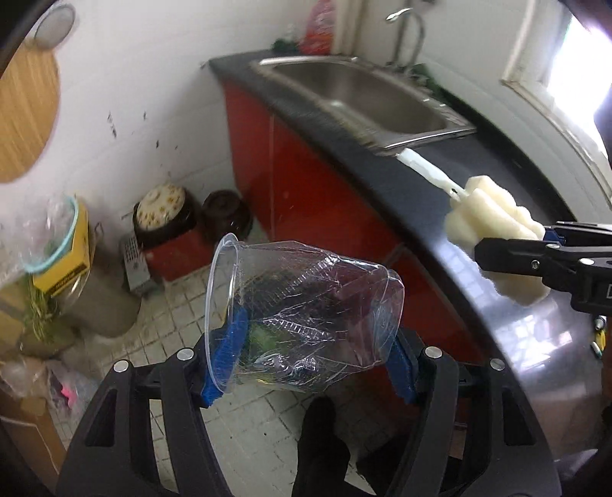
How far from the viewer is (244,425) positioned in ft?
2.221

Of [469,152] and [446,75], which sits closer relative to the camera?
[469,152]

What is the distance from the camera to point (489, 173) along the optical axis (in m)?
0.331

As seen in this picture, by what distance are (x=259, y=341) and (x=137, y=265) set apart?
99.5 cm

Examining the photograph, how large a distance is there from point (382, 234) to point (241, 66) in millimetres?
568

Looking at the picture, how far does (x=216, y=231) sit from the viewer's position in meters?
0.958

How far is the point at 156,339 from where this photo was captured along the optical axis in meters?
0.794

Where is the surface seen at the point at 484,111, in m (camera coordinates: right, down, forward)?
(0.485, -0.375, 0.420)

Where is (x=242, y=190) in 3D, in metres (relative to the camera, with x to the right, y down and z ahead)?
(-0.294, -0.261, 1.018)

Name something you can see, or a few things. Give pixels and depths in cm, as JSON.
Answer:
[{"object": "crushed cup", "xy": [302, 317], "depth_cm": 8.9}]

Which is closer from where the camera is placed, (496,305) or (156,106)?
(496,305)

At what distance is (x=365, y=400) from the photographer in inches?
30.28

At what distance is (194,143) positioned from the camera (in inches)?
30.97

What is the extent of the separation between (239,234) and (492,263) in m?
0.987

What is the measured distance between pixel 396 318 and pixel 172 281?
106.9 centimetres

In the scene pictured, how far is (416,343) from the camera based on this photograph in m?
0.081

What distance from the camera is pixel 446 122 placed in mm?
421

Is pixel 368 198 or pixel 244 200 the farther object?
pixel 244 200
